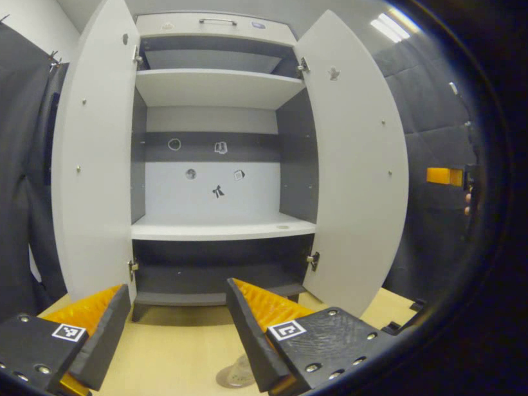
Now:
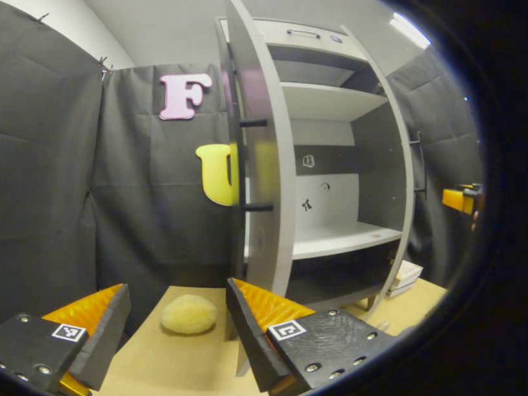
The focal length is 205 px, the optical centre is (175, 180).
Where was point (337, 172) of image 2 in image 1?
[255, 160]
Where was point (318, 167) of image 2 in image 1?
[231, 154]
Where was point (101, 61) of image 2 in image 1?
[52, 55]
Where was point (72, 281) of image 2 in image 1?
[9, 258]
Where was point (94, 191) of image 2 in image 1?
[29, 175]
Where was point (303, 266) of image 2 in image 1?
[210, 254]
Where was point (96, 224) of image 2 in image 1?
[31, 206]
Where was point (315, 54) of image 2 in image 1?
[232, 41]
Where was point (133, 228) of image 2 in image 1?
hidden
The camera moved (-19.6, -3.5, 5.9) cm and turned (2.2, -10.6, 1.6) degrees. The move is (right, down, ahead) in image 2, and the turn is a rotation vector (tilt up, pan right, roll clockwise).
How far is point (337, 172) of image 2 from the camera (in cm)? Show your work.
Match in image 1: (255, 160)
Lens distortion: too large to triangulate
Depth by eye ≈ 61.4 cm
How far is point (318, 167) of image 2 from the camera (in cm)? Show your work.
Match in image 1: (231, 154)
Lens distortion: too large to triangulate
Depth by eye ≈ 63.8 cm
